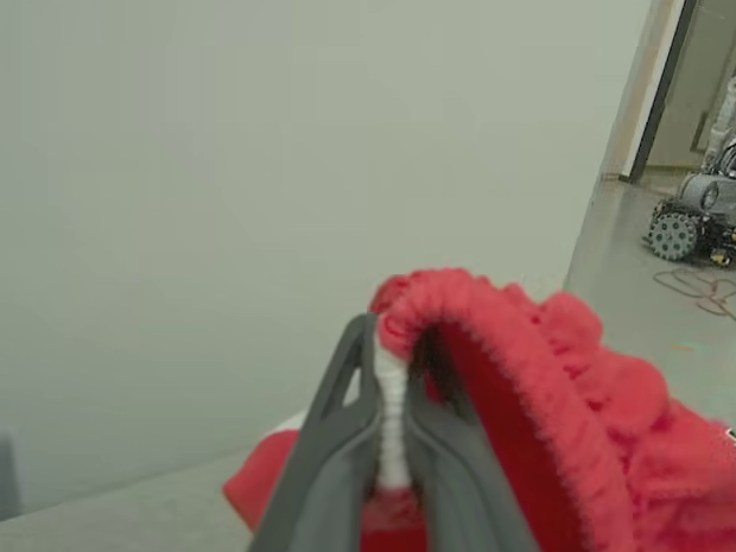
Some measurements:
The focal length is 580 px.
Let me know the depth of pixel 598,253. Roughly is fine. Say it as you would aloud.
two thousand four hundred ninety-two millimetres
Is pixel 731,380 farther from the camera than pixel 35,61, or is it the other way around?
pixel 731,380
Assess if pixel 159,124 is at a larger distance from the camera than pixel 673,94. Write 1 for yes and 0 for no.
0
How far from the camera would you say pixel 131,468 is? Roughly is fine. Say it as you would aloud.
six hundred seventy-eight millimetres
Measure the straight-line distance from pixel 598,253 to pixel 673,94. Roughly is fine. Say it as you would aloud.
two thousand three hundred twelve millimetres
